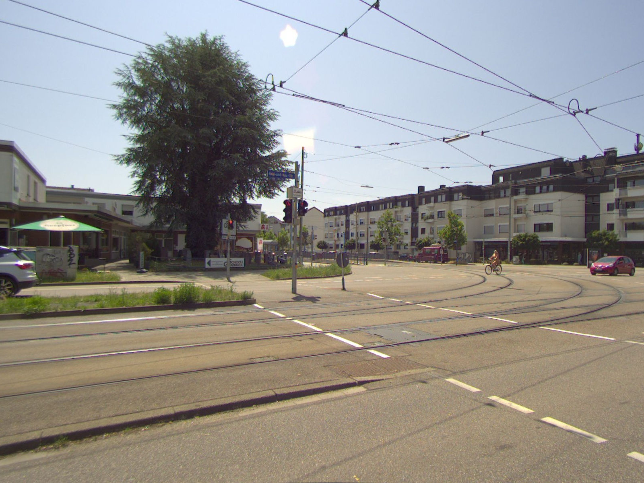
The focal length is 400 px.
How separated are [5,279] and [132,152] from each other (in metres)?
20.2

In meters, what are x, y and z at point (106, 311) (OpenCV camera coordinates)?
(-4.98, 1.56, 9.29)

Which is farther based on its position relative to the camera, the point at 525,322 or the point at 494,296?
the point at 494,296

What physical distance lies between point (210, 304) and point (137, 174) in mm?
28633

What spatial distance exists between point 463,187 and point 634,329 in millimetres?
61992

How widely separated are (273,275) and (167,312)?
13598 mm

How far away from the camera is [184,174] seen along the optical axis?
108ft

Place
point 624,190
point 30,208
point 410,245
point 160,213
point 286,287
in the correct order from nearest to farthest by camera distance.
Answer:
point 286,287
point 30,208
point 160,213
point 624,190
point 410,245

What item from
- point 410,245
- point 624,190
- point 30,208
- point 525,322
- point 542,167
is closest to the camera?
point 525,322

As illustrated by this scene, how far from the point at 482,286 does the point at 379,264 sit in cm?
2259

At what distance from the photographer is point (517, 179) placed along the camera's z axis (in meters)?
61.2

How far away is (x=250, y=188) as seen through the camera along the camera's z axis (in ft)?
107

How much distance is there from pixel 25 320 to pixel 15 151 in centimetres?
2068

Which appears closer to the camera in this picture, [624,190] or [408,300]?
[408,300]

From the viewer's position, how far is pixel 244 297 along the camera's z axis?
1129 cm

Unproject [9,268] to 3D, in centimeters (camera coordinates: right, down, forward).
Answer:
(-919, 76, 1195)

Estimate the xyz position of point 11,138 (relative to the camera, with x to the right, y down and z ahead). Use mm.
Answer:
(-17126, -5473, 22435)

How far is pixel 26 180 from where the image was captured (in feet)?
90.9

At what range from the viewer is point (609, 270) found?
2975 cm

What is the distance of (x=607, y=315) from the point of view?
31.5 ft

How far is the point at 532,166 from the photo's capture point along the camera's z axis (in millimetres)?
62250

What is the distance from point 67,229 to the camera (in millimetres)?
26514

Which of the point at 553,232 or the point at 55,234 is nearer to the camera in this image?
the point at 55,234
